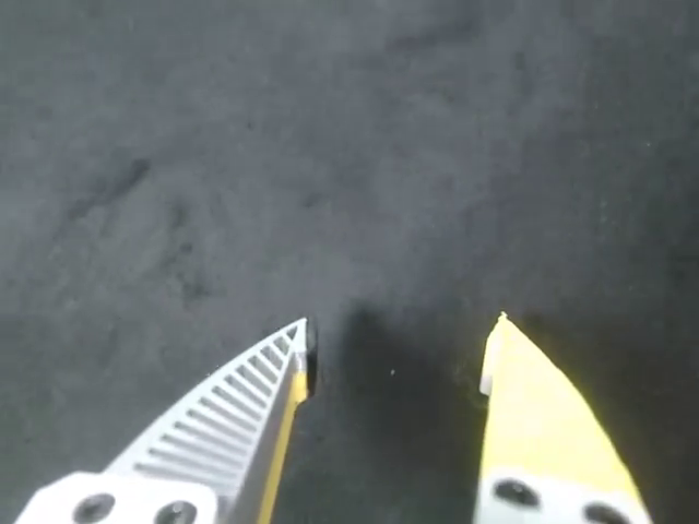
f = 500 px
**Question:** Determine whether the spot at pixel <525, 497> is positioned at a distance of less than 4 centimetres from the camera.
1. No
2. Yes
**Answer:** 1

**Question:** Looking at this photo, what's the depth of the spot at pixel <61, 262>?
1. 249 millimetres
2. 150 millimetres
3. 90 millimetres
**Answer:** 2

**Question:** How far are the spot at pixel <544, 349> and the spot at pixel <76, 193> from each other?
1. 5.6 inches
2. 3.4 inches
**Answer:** 1

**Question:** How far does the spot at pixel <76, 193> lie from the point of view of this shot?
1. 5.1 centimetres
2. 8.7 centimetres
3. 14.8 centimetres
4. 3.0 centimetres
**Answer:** 3

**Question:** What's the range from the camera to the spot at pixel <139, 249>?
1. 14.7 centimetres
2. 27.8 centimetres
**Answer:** 1

